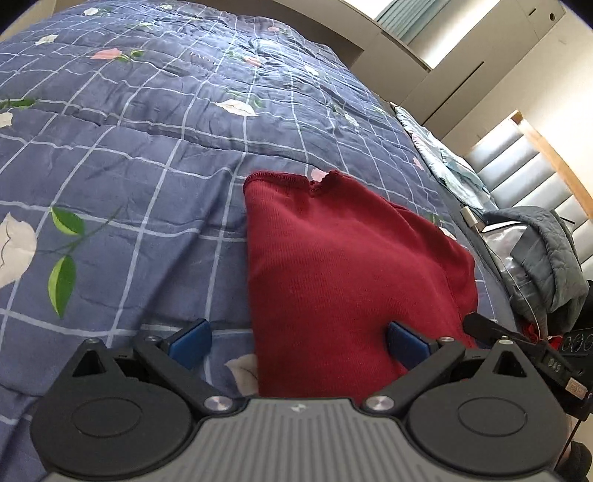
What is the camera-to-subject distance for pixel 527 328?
1.732ft

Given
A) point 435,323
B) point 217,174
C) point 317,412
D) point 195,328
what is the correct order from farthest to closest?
point 217,174 > point 435,323 > point 195,328 > point 317,412

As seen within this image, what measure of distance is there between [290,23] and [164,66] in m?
1.416

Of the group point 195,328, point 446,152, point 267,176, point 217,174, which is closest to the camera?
point 195,328

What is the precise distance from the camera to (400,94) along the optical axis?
60.00 inches

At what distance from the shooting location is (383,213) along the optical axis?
21.4cm

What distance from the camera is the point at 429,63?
1.380 metres

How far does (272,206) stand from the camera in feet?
0.545

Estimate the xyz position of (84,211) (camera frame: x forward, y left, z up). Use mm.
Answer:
(130, 132, 28)

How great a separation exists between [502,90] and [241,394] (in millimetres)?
2357

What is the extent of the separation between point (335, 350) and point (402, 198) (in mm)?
304

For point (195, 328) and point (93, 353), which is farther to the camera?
point (195, 328)

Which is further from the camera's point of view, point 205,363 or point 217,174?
point 217,174

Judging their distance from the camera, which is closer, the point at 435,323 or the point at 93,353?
the point at 93,353

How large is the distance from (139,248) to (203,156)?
113 mm

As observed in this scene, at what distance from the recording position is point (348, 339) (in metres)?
0.126

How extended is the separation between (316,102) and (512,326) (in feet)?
2.078

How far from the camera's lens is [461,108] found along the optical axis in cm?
159.9

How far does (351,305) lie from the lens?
13.5 cm

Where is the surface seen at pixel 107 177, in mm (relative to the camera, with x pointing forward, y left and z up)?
(151, 133, 55)

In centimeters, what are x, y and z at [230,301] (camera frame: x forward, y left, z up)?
(16.1, 4.2, -2.7)

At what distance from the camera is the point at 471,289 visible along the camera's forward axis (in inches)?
8.93

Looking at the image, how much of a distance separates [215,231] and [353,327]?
4.42 inches
